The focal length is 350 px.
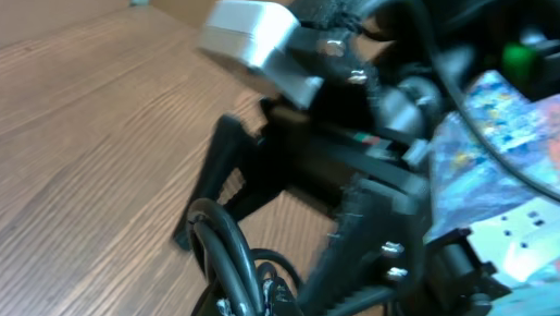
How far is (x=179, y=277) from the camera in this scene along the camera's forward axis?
417 millimetres

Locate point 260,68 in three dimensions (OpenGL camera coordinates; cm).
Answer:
(-0.7, 3.1, -12.3)

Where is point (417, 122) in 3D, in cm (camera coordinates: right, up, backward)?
(6.7, 1.7, -17.9)

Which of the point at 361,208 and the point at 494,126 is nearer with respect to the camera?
the point at 361,208

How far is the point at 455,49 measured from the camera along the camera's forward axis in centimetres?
19.4

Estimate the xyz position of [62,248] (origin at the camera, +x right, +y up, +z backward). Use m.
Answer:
(-0.247, -0.103, -0.382)

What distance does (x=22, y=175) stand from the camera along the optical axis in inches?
16.73

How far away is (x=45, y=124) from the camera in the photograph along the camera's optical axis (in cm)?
49.9

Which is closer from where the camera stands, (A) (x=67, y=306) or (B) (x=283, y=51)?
(B) (x=283, y=51)

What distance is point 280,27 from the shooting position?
121 millimetres

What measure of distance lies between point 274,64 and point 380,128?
60 millimetres

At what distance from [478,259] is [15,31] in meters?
0.783

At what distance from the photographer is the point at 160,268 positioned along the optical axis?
414 millimetres

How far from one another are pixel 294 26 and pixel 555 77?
0.145 m

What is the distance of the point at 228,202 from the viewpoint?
209mm

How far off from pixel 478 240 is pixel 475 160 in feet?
2.056

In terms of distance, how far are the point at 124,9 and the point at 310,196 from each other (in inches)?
33.91

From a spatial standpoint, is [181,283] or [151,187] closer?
[181,283]

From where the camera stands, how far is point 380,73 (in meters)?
0.184

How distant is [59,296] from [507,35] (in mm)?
431

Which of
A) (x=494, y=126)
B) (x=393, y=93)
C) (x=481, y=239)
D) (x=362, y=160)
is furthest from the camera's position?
(x=494, y=126)

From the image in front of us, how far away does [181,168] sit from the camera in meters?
0.551

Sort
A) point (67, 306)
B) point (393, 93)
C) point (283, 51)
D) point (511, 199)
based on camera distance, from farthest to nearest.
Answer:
point (511, 199) > point (67, 306) > point (393, 93) > point (283, 51)
